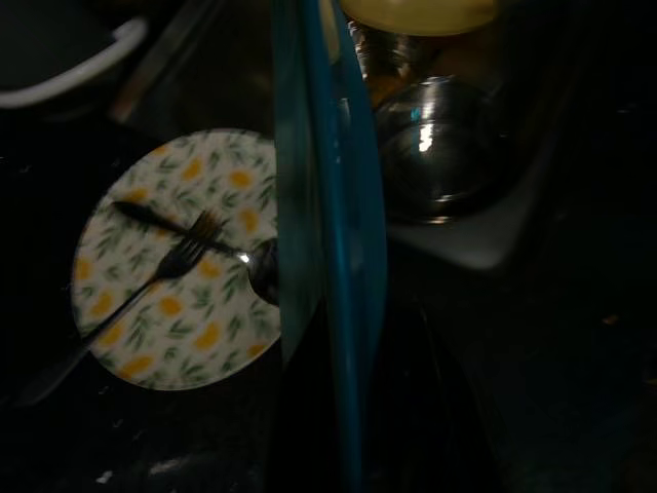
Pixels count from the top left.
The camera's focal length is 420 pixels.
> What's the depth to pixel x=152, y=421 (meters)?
I'd say 0.263 meters.
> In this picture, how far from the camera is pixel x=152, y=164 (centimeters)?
33.2 centimeters from the camera.
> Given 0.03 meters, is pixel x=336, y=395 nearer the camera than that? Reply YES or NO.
NO.
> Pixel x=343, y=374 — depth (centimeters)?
6.6 centimeters.
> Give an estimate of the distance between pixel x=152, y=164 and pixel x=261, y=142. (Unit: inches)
Looks like 3.7 inches.
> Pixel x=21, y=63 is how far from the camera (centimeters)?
Estimated at 32.3 centimeters.
